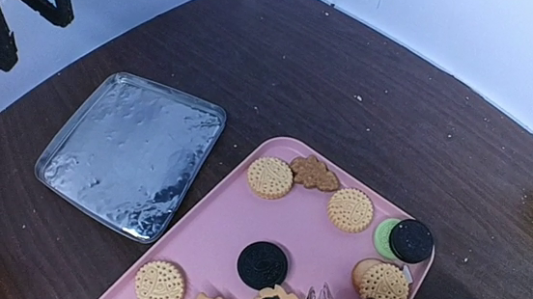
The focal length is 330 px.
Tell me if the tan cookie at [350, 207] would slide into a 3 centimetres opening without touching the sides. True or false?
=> false
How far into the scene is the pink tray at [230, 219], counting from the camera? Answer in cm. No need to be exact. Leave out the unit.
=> 31
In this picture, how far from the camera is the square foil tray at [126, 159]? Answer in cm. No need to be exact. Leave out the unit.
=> 32
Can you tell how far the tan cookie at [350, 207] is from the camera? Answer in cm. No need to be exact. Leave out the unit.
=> 33
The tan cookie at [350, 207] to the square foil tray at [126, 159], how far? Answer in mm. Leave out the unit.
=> 251
